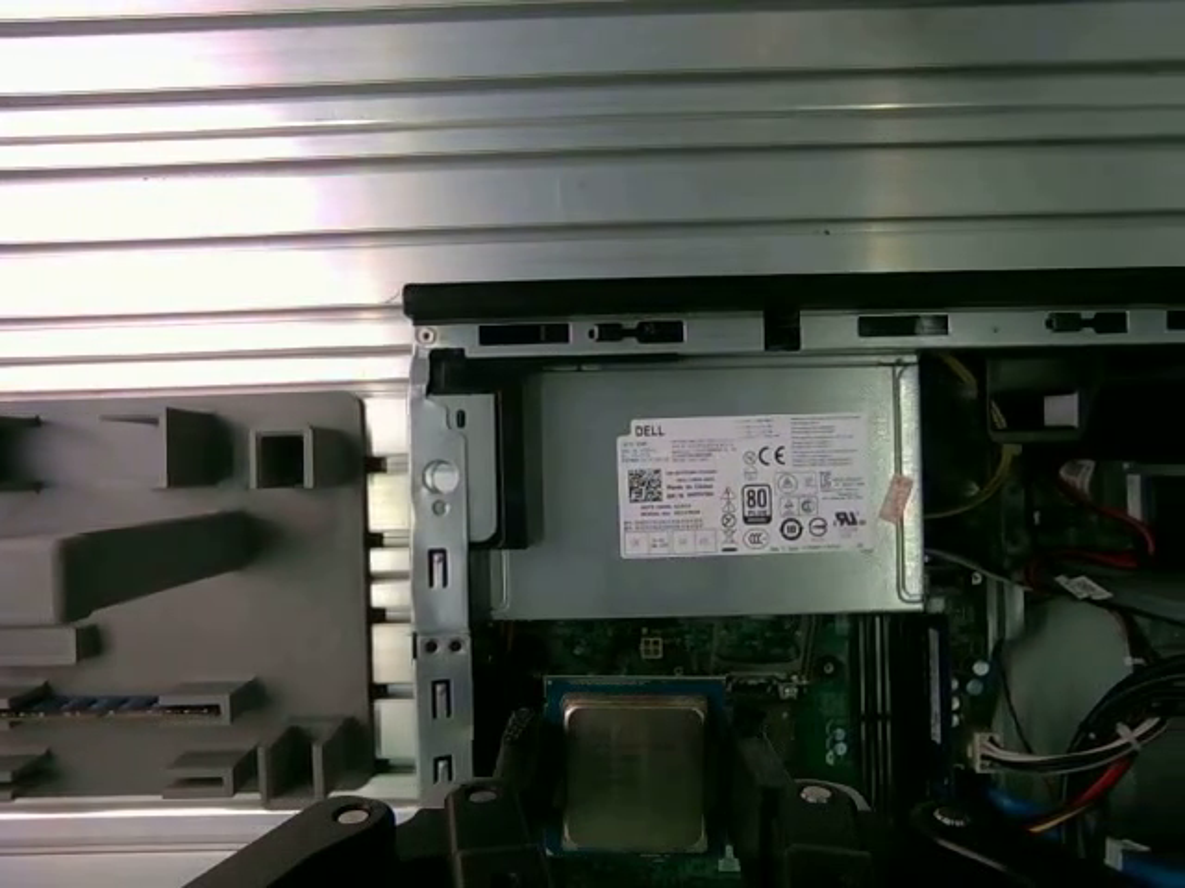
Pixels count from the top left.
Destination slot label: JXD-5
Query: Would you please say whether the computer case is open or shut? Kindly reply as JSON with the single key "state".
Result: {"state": "open"}
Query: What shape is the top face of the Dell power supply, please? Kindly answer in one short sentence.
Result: The top face of the power supply is rectangular.
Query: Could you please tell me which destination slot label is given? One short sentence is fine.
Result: The destination slot label is JXD-5.
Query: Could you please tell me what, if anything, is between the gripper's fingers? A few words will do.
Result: A computer processor chip
Query: How wide must the gripper open to fit around the grey power supply at (706, 489)? Report lengths in m. Just the number.
Result: 0.109
